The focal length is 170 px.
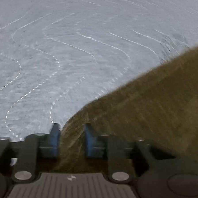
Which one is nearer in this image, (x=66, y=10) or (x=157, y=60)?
(x=157, y=60)

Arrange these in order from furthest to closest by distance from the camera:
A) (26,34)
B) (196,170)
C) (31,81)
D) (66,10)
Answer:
(66,10)
(26,34)
(31,81)
(196,170)

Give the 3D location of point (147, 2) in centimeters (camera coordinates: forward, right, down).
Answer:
(35.9, 13.6, -24.1)

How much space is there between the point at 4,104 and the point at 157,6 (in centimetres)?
40.4

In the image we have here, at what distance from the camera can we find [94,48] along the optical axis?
0.250 m

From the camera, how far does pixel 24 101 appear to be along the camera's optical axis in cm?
19.1

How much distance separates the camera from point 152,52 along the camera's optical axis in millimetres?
264

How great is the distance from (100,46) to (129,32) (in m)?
0.072

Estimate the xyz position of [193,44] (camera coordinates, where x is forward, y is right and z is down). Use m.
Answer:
(0.298, 0.209, -0.109)

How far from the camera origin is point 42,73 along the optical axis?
215 mm

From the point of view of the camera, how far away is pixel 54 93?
0.666 ft

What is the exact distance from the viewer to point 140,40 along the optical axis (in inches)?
10.83

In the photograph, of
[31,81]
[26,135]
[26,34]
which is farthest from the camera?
[26,34]

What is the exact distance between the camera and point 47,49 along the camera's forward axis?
237 millimetres

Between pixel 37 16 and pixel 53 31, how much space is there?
67 millimetres

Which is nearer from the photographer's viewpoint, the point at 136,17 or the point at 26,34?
the point at 26,34

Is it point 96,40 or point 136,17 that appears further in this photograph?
point 136,17

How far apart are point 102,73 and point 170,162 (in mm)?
173

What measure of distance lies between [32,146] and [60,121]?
10.2 centimetres

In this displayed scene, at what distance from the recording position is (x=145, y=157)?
79mm

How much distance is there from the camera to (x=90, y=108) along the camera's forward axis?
0.178 metres

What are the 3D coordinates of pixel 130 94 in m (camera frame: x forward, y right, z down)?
(0.199, 0.039, -0.005)

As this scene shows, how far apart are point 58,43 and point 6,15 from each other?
15.3 centimetres
